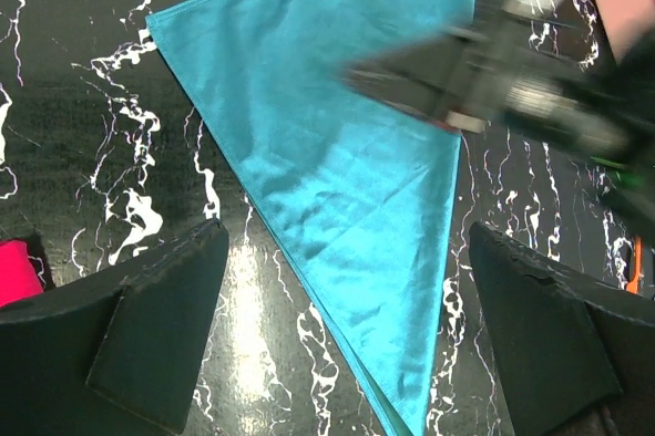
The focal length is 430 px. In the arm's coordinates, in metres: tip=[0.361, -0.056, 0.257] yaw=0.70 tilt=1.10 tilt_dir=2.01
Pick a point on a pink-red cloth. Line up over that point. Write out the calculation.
Pink-red cloth: at (20, 283)
Spot straight below the gripper: (218, 240)
Offset right in the picture ~ -0.126 m
Offset up in the picture ~ -0.031 m
Picture right, in the arm's axes = (cos(yaw), sin(yaw)) = (cos(0.70), sin(0.70)) = (0.765, 0.644)
Picture up, in the arm's axes = (-sin(yaw), cos(yaw)) = (-0.644, 0.765)
Move = offset right * picture right + offset up * picture up = -0.126 * (0.765, 0.644) + (-0.031) * (-0.644, 0.765) = (-0.076, -0.105) m
Target = tip + move = (0.361, -0.056) + (-0.076, -0.105) = (0.285, -0.161) m
Length of the move = sqrt((-0.076)**2 + (-0.105)**2) = 0.130 m
Lined up before the move (within 0.02 m)? 0.130 >= 0.02, so no
